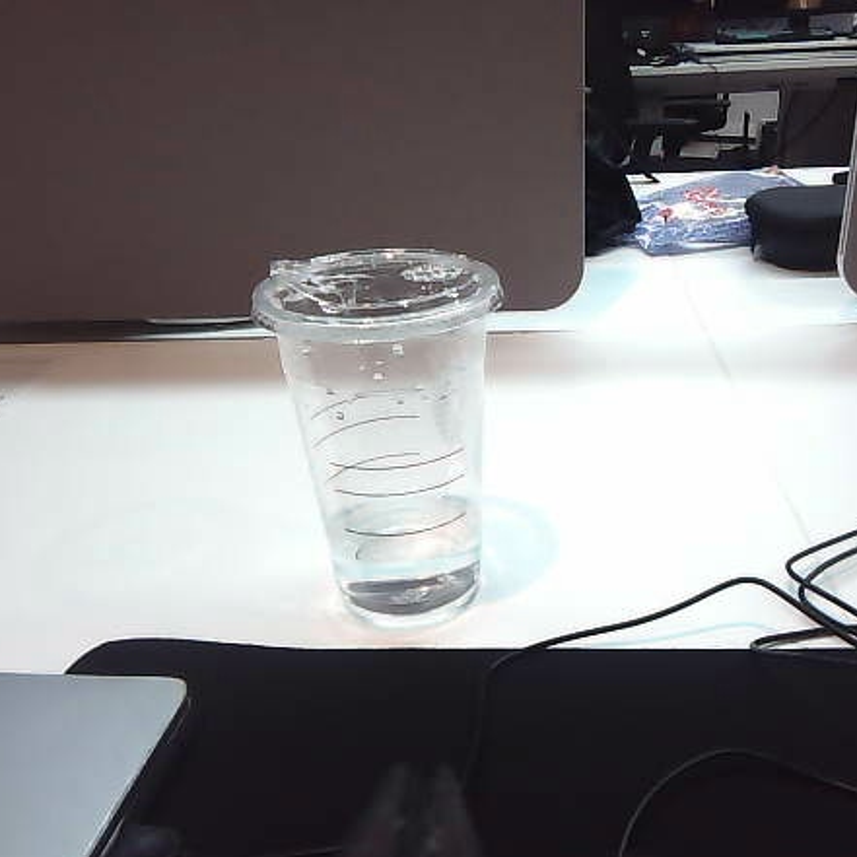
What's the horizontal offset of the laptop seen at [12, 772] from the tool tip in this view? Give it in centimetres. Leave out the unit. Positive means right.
-15.3
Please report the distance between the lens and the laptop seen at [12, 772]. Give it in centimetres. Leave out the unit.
28.6
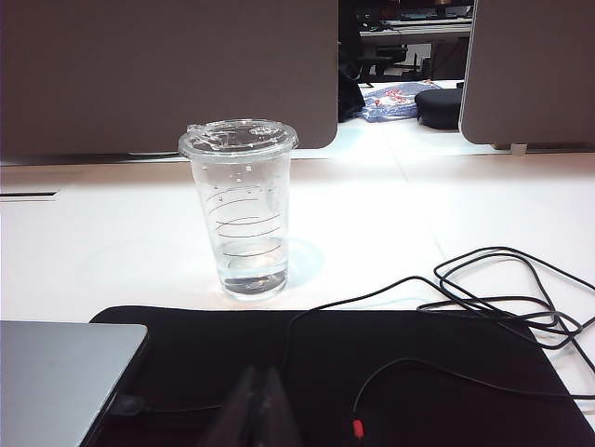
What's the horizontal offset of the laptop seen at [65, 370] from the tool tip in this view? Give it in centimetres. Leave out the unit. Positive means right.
-15.3
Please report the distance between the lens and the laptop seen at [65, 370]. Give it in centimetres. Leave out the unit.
28.6
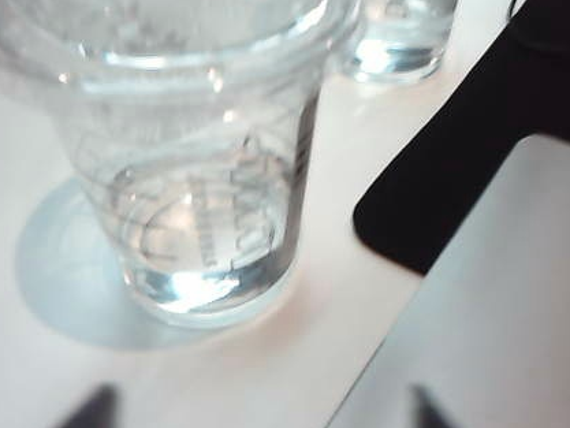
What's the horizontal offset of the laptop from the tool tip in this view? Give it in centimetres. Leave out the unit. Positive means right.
7.8
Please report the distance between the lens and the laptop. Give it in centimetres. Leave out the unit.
17.8
